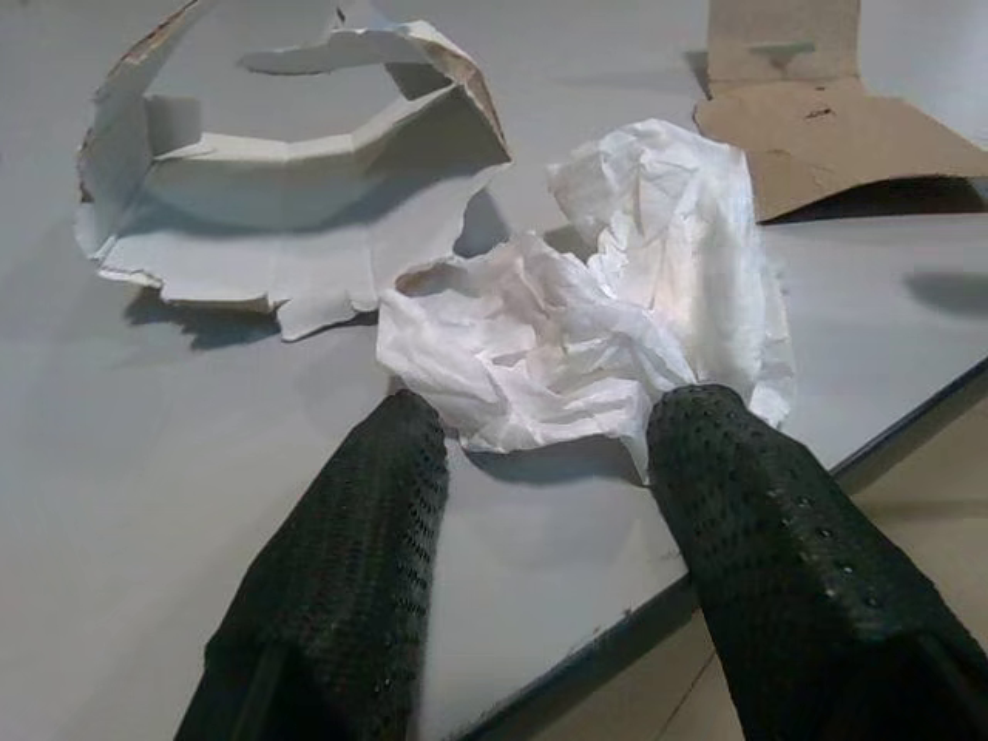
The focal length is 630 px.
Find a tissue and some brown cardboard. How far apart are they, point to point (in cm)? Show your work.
Tissue: pixel (536, 348), depth ≈ 10.9 cm
Brown cardboard: pixel (818, 138), depth ≈ 18.3 cm
Difference in the image plane ≈ 10.9 cm
Depth difference = 18.3 - 10.9 = 7.4 cm
Total distance = √(difference in the image plane² + depth difference²) = √(10.9² + 7.4²) = 13.2 cm
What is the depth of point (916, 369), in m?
0.119
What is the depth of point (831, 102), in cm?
20.4
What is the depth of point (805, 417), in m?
0.112
